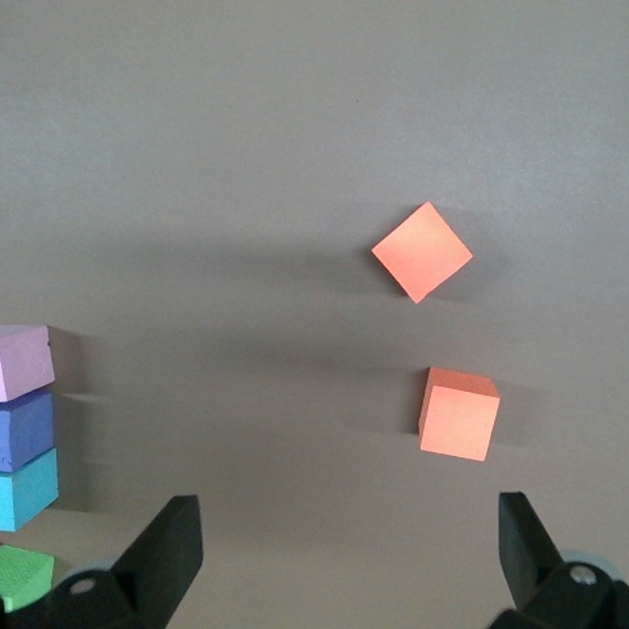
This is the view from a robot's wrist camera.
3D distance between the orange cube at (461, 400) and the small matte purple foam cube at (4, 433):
0.426 metres
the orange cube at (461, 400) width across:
0.064 metres
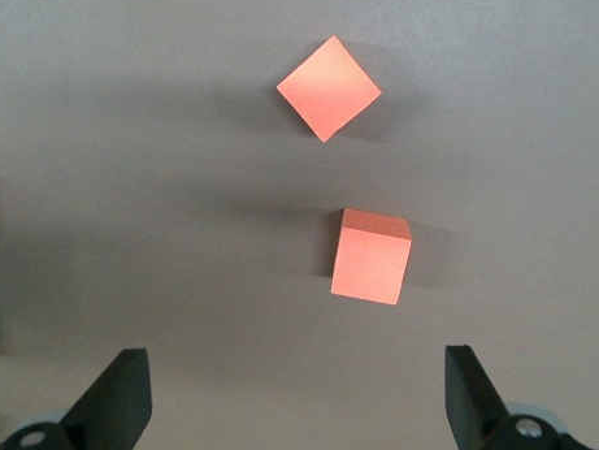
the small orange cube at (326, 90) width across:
0.061 metres
